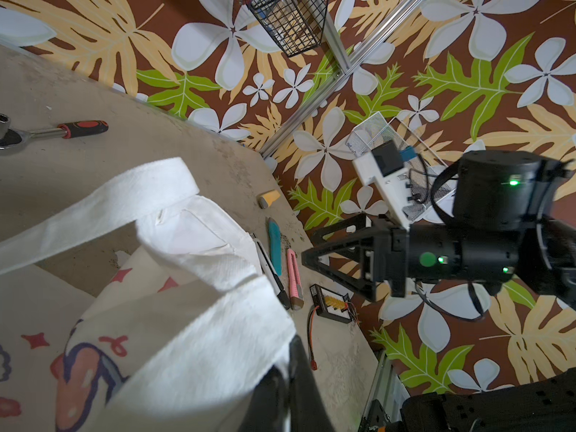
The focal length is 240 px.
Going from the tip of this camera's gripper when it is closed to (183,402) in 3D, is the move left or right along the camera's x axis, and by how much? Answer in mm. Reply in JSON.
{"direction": "left", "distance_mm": 34}

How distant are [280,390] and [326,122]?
84.8cm

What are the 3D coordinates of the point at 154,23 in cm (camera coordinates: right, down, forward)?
(-24.3, -32.7, 43.4)

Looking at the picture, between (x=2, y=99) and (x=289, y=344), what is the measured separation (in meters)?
0.44

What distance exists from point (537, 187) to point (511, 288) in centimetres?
52.9

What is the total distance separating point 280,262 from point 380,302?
38.1 centimetres

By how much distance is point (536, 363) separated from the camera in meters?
0.55

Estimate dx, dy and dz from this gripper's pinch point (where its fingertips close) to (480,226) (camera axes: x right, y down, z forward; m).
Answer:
(0.180, -0.040, 0.130)

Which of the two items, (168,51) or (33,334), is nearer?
(33,334)

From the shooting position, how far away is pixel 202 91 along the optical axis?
23.57 inches

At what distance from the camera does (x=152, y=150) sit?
439mm

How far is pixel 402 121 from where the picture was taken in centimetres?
70.5

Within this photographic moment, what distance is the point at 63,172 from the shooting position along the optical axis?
0.29m

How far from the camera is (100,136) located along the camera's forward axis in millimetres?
369

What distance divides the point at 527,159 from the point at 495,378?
0.64 meters

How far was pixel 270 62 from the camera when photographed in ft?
2.07

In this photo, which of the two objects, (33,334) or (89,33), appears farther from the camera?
(89,33)

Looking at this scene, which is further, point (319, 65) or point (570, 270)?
point (319, 65)

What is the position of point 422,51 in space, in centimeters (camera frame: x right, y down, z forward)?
(38.8, -44.4, 68.9)

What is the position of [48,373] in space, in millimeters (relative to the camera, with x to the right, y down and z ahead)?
(-194, 120, 197)

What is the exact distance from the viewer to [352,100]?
0.79m

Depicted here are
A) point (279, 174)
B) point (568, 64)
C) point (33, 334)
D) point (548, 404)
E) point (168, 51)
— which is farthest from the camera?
point (279, 174)

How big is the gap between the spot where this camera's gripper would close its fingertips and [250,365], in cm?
2.0

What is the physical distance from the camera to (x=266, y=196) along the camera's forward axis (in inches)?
26.23

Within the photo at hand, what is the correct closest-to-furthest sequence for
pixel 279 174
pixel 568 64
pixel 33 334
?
pixel 33 334
pixel 568 64
pixel 279 174

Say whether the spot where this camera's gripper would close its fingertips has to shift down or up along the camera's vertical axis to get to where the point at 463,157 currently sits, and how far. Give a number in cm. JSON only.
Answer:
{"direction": "up", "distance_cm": 10.1}

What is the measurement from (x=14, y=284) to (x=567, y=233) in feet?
1.58
